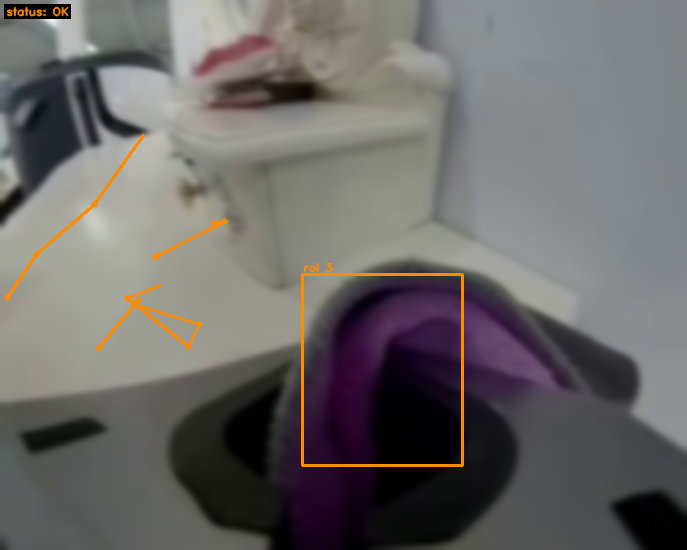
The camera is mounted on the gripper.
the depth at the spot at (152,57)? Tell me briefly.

From the lens, the spot at (152,57) is about 65.4 cm away.

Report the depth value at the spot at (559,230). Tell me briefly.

The spot at (559,230) has a depth from the camera of 13.7 cm.

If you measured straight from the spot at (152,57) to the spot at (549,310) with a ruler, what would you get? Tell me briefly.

The distance separating the spot at (152,57) and the spot at (549,310) is roughly 125.0 cm.

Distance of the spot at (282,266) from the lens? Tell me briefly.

From where the picture was taken, the spot at (282,266) is about 14.9 cm away.

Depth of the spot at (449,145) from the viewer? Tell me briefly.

Along the camera's viewing axis, the spot at (449,145) is 17.4 cm out.

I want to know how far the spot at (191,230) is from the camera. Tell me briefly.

From the viewpoint of this photo, the spot at (191,230) is 21.2 cm away.

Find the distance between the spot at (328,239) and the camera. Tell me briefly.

The spot at (328,239) lies at roughly 15.8 cm from the camera.

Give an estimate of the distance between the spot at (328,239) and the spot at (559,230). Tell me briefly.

Straight-line distance, the spot at (328,239) to the spot at (559,230): 14.2 cm.

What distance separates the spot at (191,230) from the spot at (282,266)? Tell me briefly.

The estimated distance from the spot at (282,266) to the spot at (191,230) is 11.9 cm.

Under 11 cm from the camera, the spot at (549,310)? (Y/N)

N

